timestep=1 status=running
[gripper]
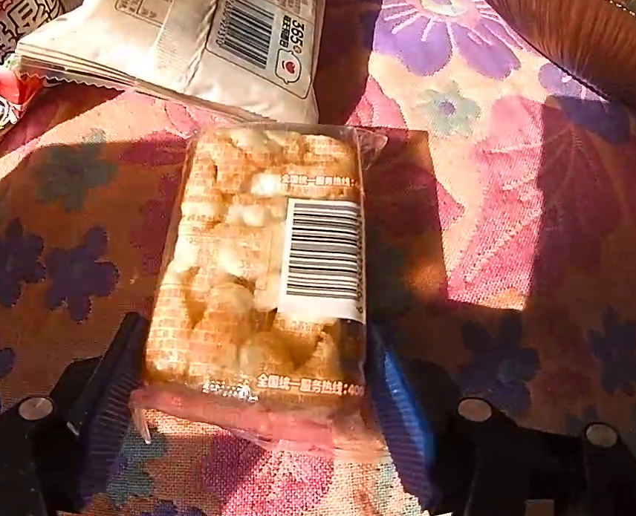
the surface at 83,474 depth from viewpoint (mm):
66
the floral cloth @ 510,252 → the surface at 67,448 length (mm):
137
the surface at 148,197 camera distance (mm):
150
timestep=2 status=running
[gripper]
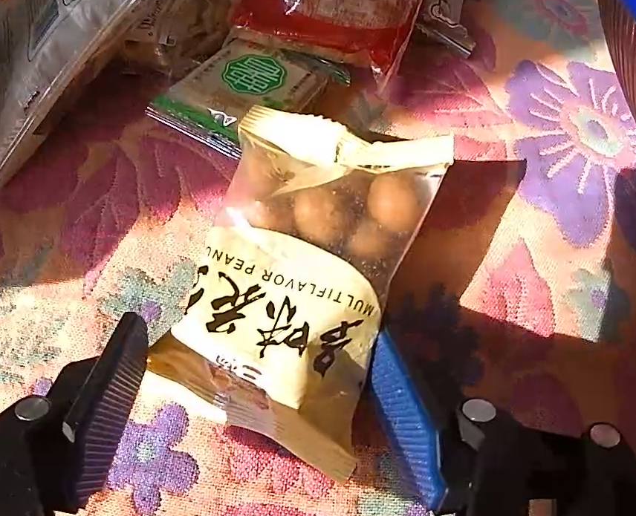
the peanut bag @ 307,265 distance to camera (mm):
110
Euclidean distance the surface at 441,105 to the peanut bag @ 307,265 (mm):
112
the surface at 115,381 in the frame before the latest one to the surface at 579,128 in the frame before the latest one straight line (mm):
196
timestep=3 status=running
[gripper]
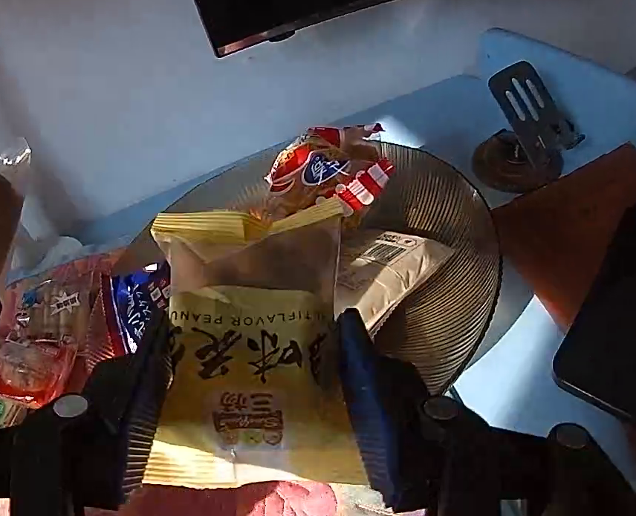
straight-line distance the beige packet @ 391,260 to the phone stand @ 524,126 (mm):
197
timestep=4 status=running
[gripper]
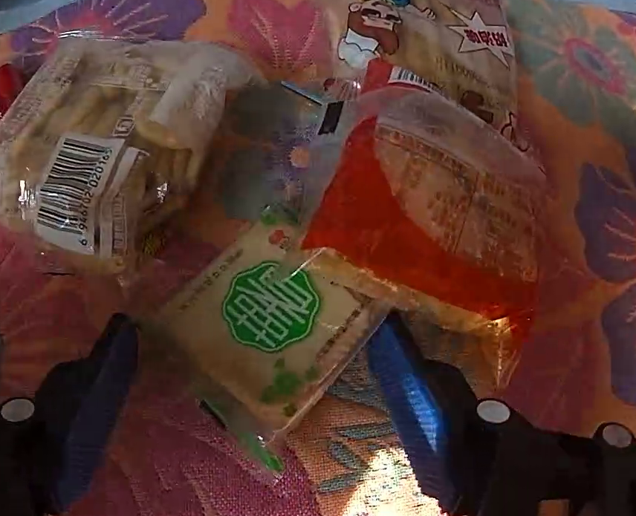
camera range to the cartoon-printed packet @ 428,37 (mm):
132
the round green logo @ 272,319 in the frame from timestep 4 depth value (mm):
111
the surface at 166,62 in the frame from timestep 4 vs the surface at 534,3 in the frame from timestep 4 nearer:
surface at 166,62 in the frame from timestep 4
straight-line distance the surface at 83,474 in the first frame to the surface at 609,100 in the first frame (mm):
244
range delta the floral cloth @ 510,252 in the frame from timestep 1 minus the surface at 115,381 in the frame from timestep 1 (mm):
60
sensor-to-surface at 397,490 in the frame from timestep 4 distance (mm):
108
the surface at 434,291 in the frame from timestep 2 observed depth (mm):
142
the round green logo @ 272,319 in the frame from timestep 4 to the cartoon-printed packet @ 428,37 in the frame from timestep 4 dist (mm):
99
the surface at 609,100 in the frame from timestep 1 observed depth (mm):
182
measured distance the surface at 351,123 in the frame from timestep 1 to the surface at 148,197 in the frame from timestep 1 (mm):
80
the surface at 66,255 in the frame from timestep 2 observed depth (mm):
143
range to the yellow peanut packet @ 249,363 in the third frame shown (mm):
113
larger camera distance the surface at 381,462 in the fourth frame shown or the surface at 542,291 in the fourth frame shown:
surface at 542,291 in the fourth frame shown
